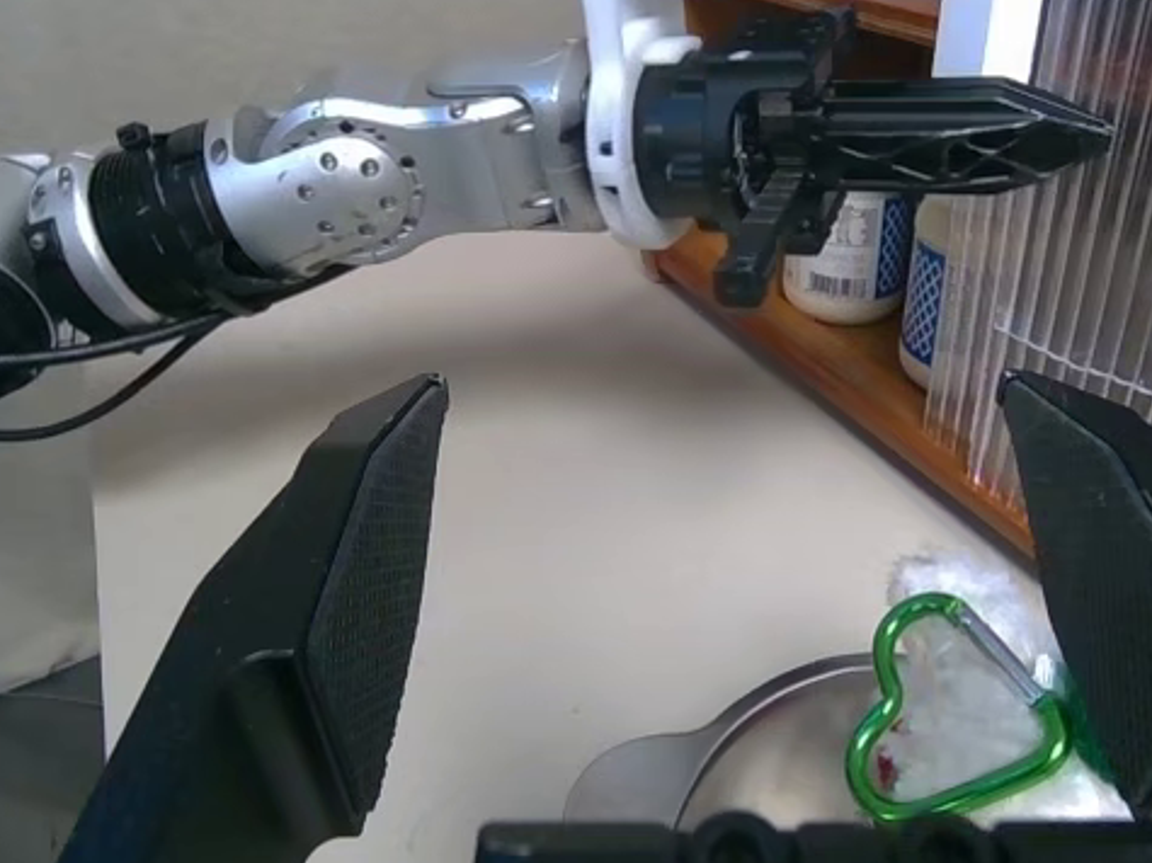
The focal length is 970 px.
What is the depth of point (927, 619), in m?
0.205
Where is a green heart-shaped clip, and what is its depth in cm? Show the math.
Location: (1051, 752)
Edge pixels: (858, 801), (1013, 652)
Size in pixels = √((1013 − 858)² + (801 − 652)²) = 215 px
Physical size ≈ 4.2 cm
Depth = focal length × physical size / size in pixels = 970 × 4.2 / 215 = 18.9 cm
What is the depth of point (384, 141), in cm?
28.0
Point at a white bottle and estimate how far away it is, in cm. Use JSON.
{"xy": [845, 284], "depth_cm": 39.4}
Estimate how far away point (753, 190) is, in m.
0.258
